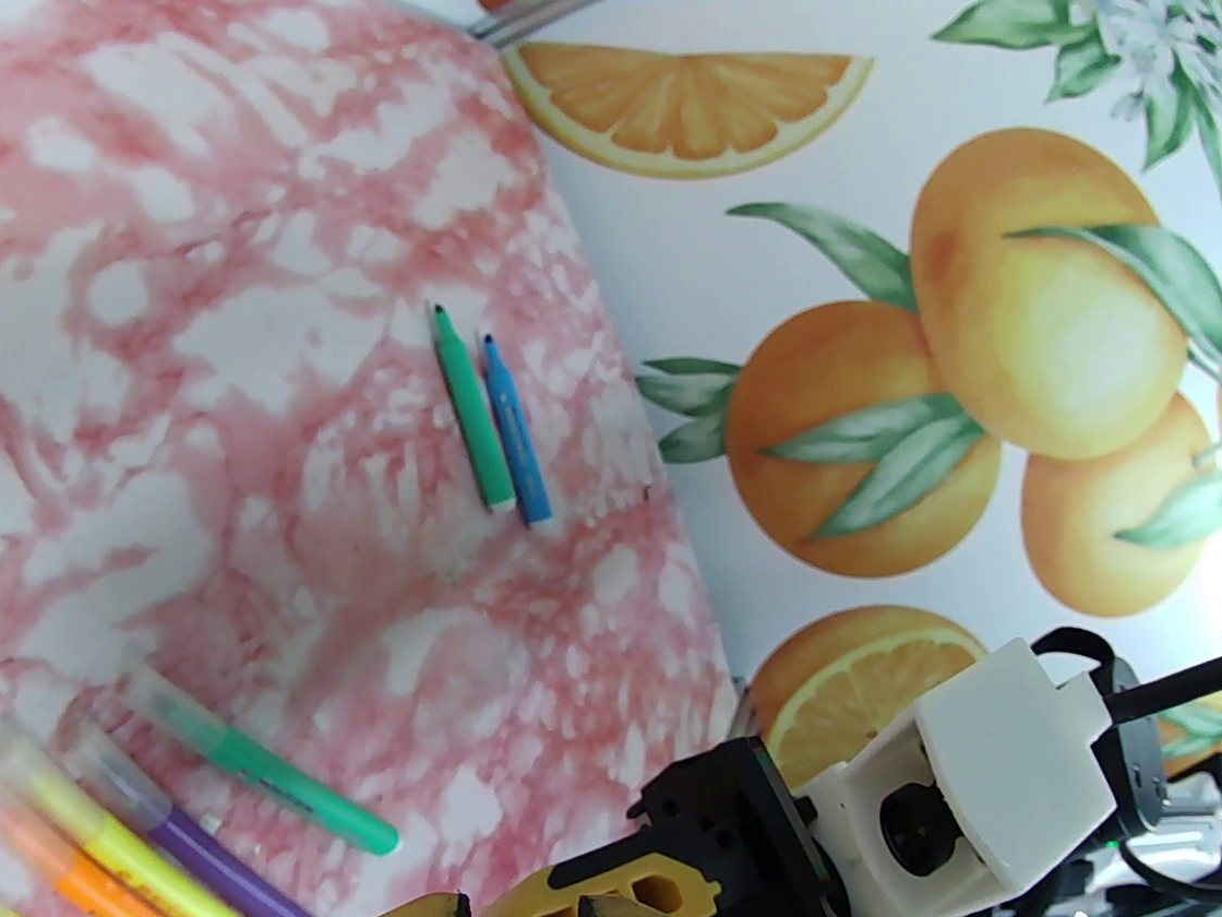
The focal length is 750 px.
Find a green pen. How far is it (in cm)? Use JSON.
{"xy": [465, 385], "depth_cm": 39.5}
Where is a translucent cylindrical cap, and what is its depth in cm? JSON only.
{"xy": [96, 762], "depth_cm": 19.2}
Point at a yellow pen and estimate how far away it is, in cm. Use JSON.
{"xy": [19, 759], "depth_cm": 17.2}
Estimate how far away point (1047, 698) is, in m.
0.101
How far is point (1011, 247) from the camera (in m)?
0.485
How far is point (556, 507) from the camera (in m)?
0.479
